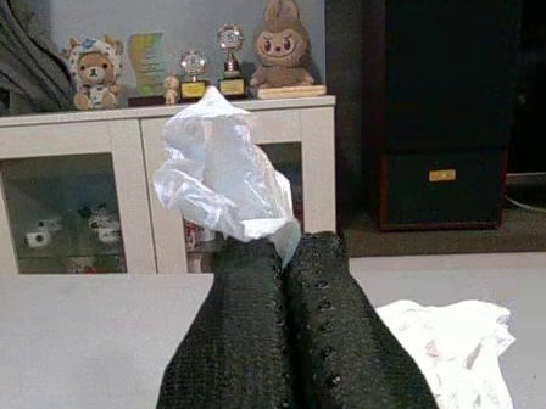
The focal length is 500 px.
Let me know how far beyond point (385, 240) point (146, 46) sits along the viewing direction. Give it in mm.
about 167 mm
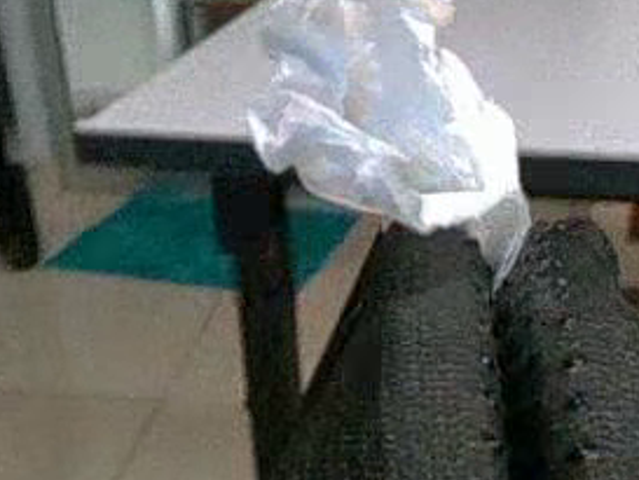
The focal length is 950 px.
Let me know how far beyond point (392, 22) point (211, 169) sits along the viewing direction. Give it in mm.
about 367 mm
